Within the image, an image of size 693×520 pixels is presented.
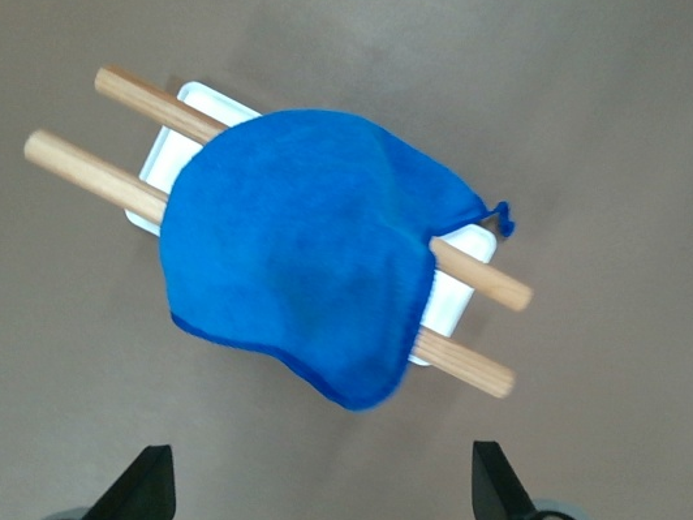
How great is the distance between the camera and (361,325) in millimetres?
196

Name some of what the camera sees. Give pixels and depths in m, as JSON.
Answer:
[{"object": "rack", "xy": [80, 159], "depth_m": 0.218}, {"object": "royal-blue towel", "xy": [295, 252], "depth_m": 0.198}]

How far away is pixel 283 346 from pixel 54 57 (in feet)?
0.941

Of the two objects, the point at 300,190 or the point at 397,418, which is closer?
the point at 300,190

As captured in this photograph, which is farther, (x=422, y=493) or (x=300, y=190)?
(x=422, y=493)

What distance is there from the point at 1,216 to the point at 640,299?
457 mm

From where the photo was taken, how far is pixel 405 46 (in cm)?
34.7

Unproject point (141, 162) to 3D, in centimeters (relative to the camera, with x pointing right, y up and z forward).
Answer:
(-14.3, 6.8, 35.3)

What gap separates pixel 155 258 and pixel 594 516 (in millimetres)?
373

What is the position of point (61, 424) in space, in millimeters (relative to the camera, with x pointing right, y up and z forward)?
(-205, -118, 364)

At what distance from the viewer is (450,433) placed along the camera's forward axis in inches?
14.37

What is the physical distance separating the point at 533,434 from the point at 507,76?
0.258 meters

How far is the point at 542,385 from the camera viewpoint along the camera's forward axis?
1.190 feet

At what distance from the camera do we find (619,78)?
347 mm

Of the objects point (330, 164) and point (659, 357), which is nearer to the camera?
point (330, 164)

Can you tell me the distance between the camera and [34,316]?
35.9 cm

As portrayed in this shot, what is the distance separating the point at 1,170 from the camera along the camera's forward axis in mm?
353

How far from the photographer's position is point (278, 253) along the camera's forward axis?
19.8 centimetres
